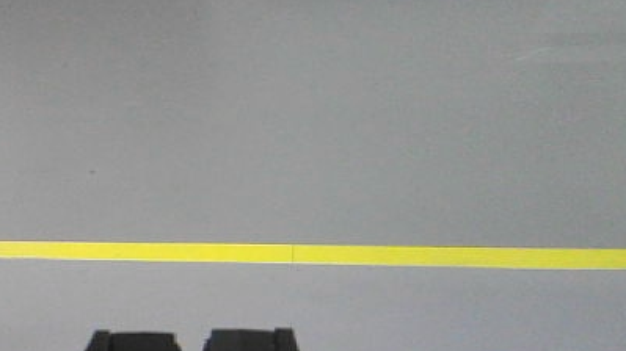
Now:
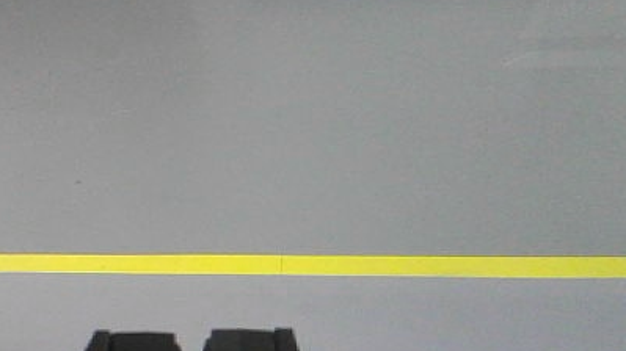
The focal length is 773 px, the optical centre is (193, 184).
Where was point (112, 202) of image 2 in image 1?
[126, 192]
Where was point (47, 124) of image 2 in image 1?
[63, 115]
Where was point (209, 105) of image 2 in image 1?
[222, 98]
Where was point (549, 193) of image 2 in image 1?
[558, 187]
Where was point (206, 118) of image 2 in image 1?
[219, 110]
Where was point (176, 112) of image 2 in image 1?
[189, 104]
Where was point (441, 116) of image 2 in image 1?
[452, 111]
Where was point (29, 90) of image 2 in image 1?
[44, 81]
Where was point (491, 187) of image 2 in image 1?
[501, 180]
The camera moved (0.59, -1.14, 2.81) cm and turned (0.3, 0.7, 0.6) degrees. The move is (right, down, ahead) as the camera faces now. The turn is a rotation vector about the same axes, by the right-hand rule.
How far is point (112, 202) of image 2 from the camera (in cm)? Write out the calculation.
Match in image 1: (126, 192)
Lens distortion: small
With the camera's turn undone = (126, 192) rotated by (-0.3, -0.7, -0.6) degrees = (117, 197)
Parallax in x = 117 - 112 = 5 px, too small to triangulate
Estimated depth ≈ 162.1 cm
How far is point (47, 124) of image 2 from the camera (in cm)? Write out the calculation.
Match in image 1: (63, 115)
Lens distortion: small
With the camera's turn undone = (63, 115) rotated by (-0.3, -0.7, -0.6) degrees = (53, 120)
Parallax in x = 53 - 47 = 6 px, too small to triangulate
Estimated depth ≈ 191.5 cm
